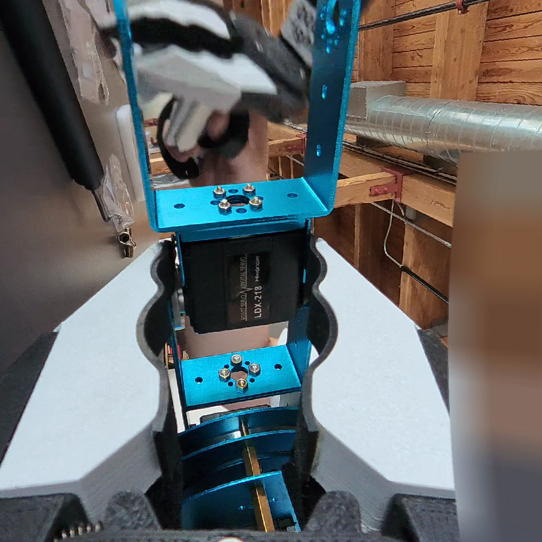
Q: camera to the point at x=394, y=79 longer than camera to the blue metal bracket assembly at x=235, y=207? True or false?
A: True.
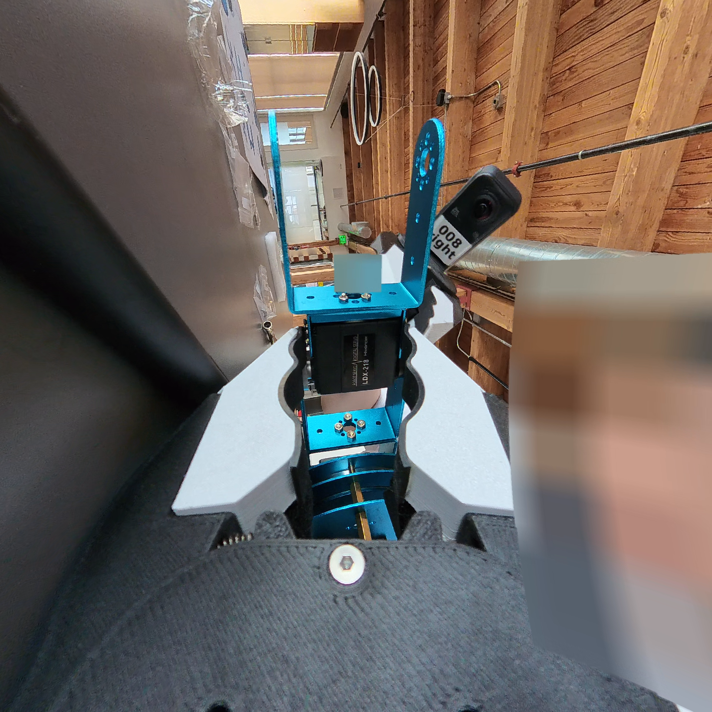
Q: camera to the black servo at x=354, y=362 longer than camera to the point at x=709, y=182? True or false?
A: False.
